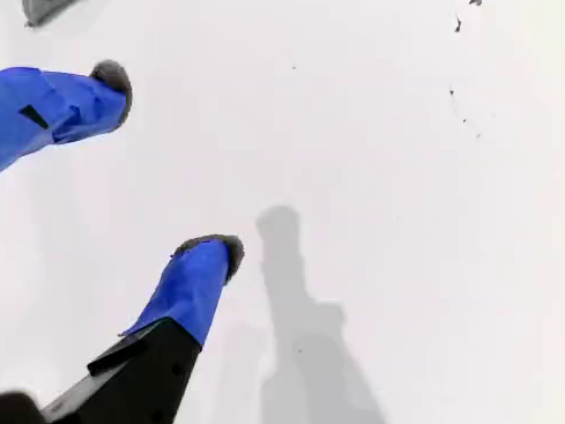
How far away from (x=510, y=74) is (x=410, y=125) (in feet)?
0.098

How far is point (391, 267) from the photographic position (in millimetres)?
157

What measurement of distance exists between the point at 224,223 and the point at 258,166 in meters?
0.026

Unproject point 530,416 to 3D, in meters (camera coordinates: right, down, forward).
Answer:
(0.062, 0.051, 0.136)

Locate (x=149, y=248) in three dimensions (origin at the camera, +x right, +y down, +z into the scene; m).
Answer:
(-0.058, 0.016, 0.225)

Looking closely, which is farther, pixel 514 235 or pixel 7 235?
pixel 7 235

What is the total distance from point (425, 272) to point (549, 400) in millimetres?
42

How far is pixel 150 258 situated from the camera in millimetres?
224

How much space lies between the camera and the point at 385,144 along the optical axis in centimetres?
16.3

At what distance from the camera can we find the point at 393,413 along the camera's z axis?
0.155m

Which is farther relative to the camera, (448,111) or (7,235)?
(7,235)

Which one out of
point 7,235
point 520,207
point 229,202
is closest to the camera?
point 520,207

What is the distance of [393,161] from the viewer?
0.161 meters

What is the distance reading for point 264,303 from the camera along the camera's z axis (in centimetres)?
18.4

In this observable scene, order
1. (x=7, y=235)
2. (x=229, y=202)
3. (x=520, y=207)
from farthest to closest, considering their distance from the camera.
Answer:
1. (x=7, y=235)
2. (x=229, y=202)
3. (x=520, y=207)

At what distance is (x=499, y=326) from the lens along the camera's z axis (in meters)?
0.141

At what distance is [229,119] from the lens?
20.7cm

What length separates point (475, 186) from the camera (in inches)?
5.72

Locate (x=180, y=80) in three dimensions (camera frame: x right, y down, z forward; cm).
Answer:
(-4.5, -5.9, 22.9)

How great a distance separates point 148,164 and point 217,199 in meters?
0.049

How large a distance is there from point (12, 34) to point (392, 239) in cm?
29.1

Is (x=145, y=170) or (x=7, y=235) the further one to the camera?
(x=7, y=235)
